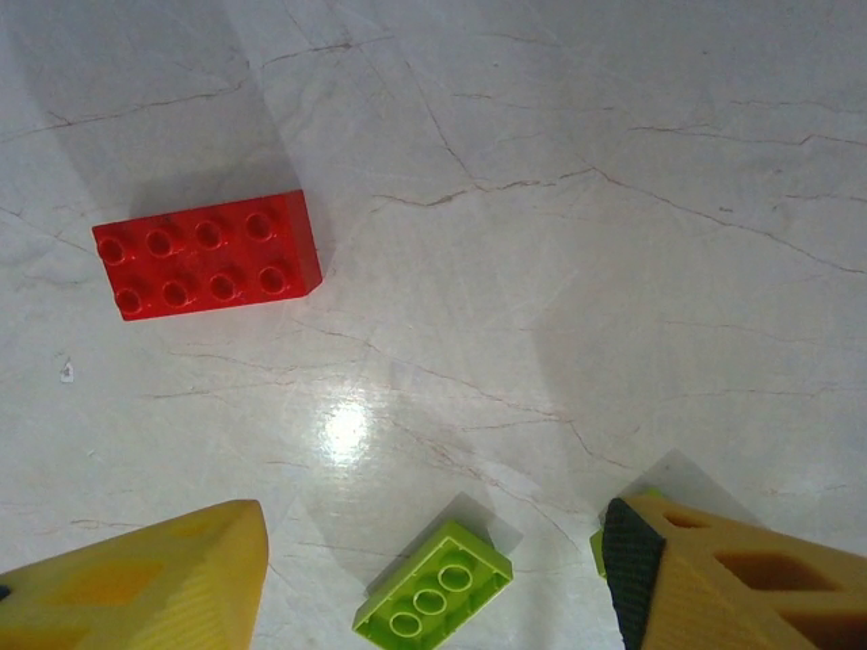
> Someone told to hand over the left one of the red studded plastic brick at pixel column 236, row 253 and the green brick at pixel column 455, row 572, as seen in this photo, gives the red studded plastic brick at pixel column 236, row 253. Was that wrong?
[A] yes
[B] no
B
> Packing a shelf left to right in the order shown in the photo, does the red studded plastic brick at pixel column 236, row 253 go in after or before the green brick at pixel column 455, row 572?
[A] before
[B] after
A
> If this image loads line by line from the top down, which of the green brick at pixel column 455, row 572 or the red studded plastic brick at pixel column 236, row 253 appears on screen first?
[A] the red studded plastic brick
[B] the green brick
A
